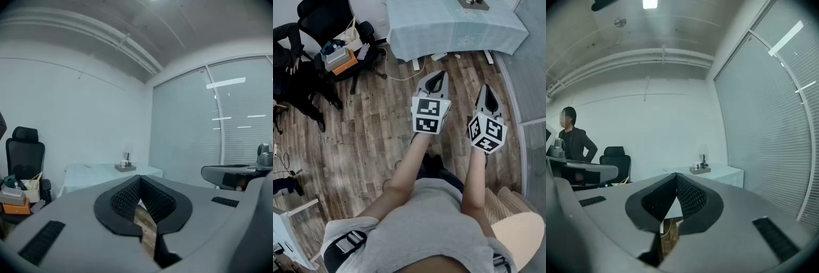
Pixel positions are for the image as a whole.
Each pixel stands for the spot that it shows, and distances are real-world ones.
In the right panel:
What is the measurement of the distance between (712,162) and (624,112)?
1.842 m

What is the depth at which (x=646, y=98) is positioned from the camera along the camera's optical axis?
1.328 meters

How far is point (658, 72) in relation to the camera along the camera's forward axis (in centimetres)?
146.0

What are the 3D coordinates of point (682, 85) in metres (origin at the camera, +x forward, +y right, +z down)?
(1.514, 0.014, -1.061)

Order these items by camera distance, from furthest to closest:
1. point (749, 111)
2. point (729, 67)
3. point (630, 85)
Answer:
point (630, 85), point (729, 67), point (749, 111)

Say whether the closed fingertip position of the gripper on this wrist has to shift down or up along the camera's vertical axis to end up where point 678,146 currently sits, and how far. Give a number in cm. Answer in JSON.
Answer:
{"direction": "down", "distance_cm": 11.2}

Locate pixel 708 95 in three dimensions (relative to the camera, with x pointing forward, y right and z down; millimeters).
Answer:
(1574, 570, -878)

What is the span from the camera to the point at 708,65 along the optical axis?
1295 mm

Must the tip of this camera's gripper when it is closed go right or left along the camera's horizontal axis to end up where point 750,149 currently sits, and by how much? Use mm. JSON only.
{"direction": "right", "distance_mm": 814}

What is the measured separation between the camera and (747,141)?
2.762ft

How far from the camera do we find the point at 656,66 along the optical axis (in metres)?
1.475

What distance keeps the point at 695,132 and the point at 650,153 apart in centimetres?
83.1

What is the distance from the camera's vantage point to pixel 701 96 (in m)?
1.555

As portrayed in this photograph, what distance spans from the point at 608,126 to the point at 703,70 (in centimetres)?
244.2

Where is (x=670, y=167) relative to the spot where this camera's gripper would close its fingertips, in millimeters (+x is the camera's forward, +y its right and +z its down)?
(1141, -178, 446)

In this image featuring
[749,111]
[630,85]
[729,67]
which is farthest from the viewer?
[630,85]

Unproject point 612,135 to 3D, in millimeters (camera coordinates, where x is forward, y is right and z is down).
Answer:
(1121, -1214, -10)

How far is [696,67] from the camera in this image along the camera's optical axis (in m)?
1.683

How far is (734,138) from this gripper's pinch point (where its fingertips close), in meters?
1.199

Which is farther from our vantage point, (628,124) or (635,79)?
(635,79)

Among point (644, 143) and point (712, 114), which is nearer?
point (644, 143)

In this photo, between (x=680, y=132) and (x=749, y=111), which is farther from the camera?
(x=680, y=132)

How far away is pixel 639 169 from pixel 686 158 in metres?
0.799

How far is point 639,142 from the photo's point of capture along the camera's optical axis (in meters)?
1.206

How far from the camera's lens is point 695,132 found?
1.418 metres

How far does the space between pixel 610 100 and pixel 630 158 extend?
4.085 ft

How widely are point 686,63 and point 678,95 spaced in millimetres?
664
